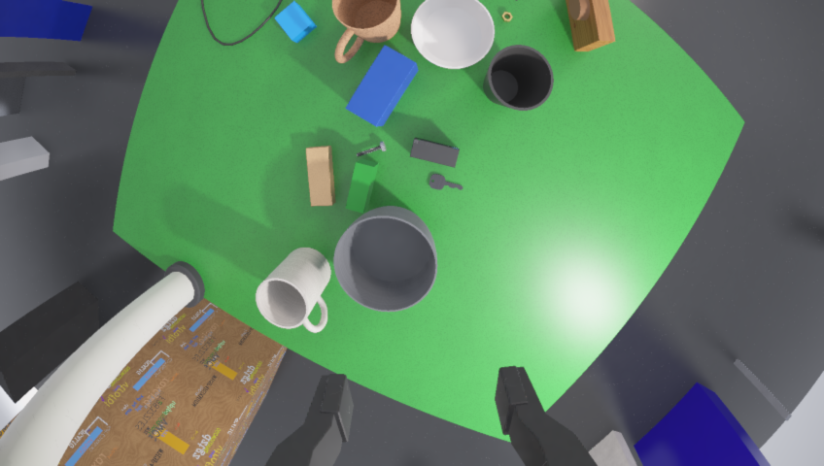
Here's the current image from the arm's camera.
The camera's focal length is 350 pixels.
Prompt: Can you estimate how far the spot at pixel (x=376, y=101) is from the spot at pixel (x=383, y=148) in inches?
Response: 3 inches.

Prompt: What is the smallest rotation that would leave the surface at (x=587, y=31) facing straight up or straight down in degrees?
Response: 90°.

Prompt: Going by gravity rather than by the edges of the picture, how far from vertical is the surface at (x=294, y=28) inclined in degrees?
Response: 89°.

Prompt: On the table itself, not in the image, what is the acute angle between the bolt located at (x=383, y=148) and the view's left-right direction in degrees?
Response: 18°.

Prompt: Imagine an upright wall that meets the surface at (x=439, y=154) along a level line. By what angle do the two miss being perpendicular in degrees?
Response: 0°.

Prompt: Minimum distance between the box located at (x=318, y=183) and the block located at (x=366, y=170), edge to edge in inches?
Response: 1 inch.

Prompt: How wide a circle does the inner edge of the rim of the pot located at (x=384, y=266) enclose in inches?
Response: 5 inches.

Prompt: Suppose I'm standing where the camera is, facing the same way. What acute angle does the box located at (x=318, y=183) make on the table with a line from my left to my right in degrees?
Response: 88°.

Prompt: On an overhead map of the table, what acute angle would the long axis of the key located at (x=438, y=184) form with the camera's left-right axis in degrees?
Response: 13°.

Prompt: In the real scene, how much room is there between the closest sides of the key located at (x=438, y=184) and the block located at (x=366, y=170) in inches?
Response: 3 inches.

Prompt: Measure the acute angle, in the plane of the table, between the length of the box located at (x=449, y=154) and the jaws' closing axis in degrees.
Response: 16°.

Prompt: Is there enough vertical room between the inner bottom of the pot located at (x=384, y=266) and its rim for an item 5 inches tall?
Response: No.

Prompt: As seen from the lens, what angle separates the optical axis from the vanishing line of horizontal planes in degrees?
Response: 72°.

